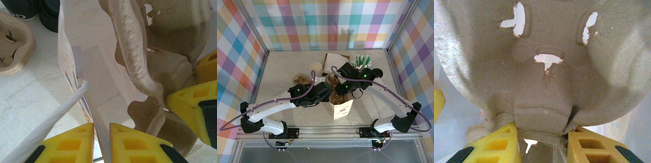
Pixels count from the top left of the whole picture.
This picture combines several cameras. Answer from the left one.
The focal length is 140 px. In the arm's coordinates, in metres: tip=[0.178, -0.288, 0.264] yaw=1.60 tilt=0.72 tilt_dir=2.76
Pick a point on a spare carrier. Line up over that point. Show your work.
Spare carrier: at (10, 51)
Where the gripper would land: (65, 112)
Gap right in the image ≈ -0.118 m
Gap up in the image ≈ 0.127 m
Image right, in the arm's axes = (cos(yaw), sin(yaw)) = (cos(1.60), sin(1.60)) = (-0.029, 1.000)
Image up, in the arm's axes = (-sin(yaw), cos(yaw)) = (-1.000, -0.029)
Move = gap right · image right + gap up · image up = -0.118 · (-0.029, 1.000) + 0.127 · (-1.000, -0.029) = (-0.124, -0.122) m
Goal = tip + move = (0.178, -0.288) + (-0.124, -0.122) = (0.054, -0.410) m
Length of the move = √((-0.124)² + (-0.122)²) = 0.174 m
Lined up before the move (within 0.02 m)? 0.174 ≥ 0.02, so no
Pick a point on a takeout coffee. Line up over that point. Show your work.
Takeout coffee: at (48, 11)
Where the gripper would land: (65, 112)
Gap right in the image ≈ -0.048 m
Gap up in the image ≈ 0.203 m
Image right, in the arm's axes = (cos(yaw), sin(yaw)) = (cos(1.60), sin(1.60)) = (-0.029, 1.000)
Image up, in the arm's axes = (-sin(yaw), cos(yaw)) = (-1.000, -0.029)
Move = gap right · image right + gap up · image up = -0.048 · (-0.029, 1.000) + 0.203 · (-1.000, -0.029) = (-0.202, -0.054) m
Goal = tip + move = (0.178, -0.288) + (-0.202, -0.054) = (-0.024, -0.342) m
Length of the move = √((-0.202)² + (-0.054)²) = 0.209 m
Lined up before the move (within 0.02 m)? 0.209 ≥ 0.02, so no
